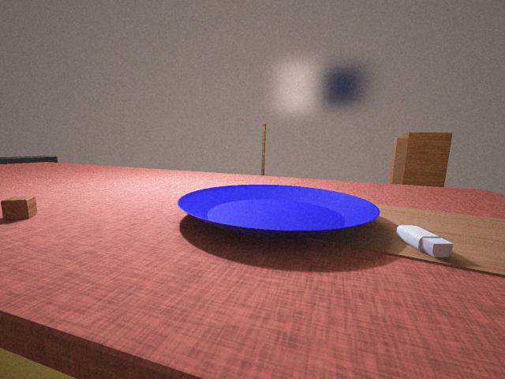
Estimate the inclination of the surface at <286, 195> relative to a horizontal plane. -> Approx. 28°
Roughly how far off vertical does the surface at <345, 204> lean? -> Approx. 61°
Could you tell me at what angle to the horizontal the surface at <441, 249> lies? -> Approx. 90°
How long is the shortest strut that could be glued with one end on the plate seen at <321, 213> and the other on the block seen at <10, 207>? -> Approx. 19.4 centimeters
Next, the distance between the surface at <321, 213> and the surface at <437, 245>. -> Approx. 16.3 centimeters
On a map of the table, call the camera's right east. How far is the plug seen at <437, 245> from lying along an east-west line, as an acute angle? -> Approx. 87°
